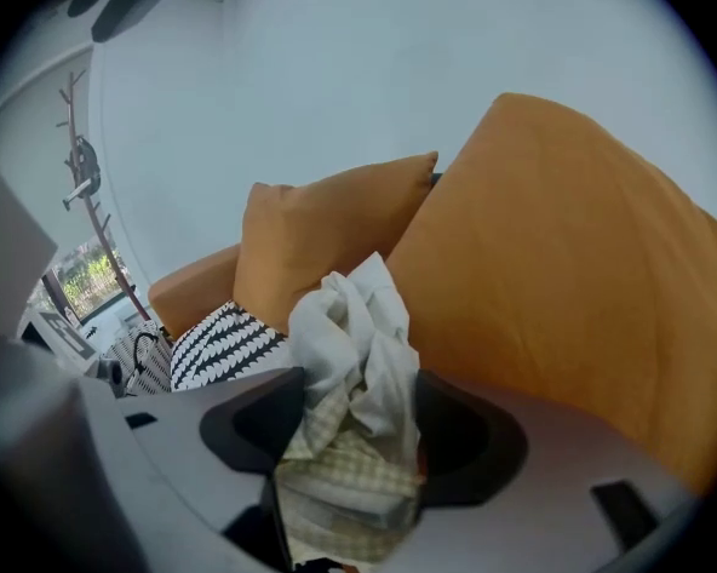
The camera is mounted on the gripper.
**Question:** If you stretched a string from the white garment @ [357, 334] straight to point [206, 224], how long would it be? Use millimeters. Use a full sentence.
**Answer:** A string stretched from the white garment @ [357, 334] to point [206, 224] would measure 1334 millimeters.

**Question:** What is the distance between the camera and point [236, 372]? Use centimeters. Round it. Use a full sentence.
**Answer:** The camera is separated from point [236, 372] by 29 centimeters.

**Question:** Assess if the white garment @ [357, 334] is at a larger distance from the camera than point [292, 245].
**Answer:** no

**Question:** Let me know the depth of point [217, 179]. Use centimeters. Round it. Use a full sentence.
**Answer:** In camera coordinates, point [217, 179] has a depth of 82 centimeters.

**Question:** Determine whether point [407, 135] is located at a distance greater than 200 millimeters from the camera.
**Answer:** yes

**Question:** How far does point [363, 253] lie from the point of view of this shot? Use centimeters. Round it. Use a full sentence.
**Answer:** Point [363, 253] has a depth from the camera of 27 centimeters.

